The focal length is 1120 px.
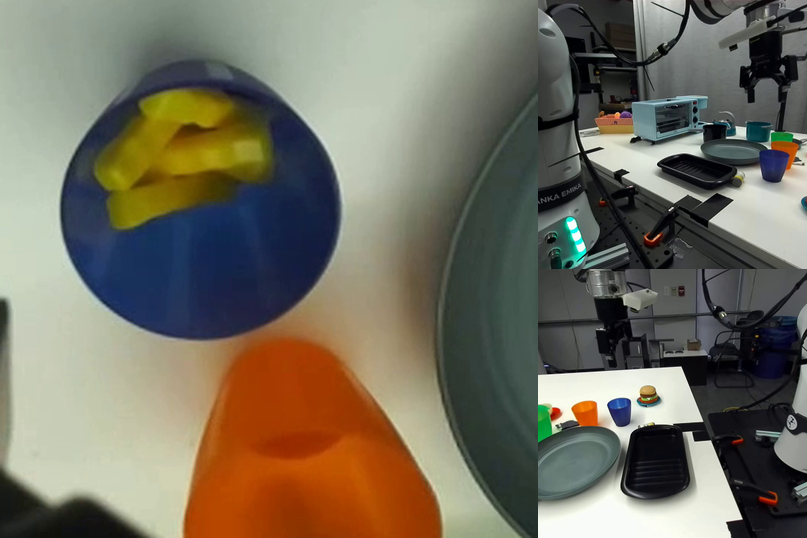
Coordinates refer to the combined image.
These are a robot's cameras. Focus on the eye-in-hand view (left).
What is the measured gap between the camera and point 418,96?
1.267 ft

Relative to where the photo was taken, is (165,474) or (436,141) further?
(165,474)

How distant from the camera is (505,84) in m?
0.39

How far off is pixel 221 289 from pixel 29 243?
8.9 centimetres

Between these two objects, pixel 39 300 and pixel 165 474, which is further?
pixel 165 474

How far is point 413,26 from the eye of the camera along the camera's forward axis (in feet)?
1.23

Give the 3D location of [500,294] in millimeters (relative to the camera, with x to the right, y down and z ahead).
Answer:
(76, 8, 398)

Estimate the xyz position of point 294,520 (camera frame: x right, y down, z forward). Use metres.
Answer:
(0.008, 0.091, 0.420)

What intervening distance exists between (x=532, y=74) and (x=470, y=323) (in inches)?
3.35

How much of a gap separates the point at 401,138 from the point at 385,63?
1.07 inches

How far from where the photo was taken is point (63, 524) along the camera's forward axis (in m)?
0.10

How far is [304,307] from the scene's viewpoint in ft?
1.37

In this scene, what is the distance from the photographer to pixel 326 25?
1.226 ft

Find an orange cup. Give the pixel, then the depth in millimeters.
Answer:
(306, 482), 432 millimeters

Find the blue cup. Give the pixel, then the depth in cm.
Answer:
(217, 268), 35.8 cm

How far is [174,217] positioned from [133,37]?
6.2 cm

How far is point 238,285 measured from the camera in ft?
1.14

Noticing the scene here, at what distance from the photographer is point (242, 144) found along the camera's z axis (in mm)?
351
